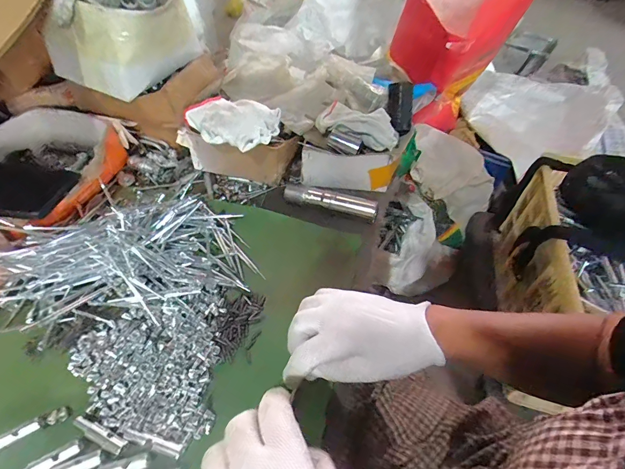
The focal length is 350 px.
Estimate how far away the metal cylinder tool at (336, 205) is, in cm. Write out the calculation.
Edges: (284, 189), (377, 211)
Actual size across the view ≈ 12.5 cm
Apparent size = √((377 - 284)² + (211 - 189)²) = 96 px
Distance = focal length × actual size / apparent size = 350 × 12.5 / 96 = 45.6 cm
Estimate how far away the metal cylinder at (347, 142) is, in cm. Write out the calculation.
Edges: (326, 139), (362, 147)
Actual size across the view ≈ 4.8 cm
Apparent size = √((362 - 326)² + (147 - 139)²) = 37 px
Distance = focal length × actual size / apparent size = 350 × 4.8 / 37 = 45.4 cm
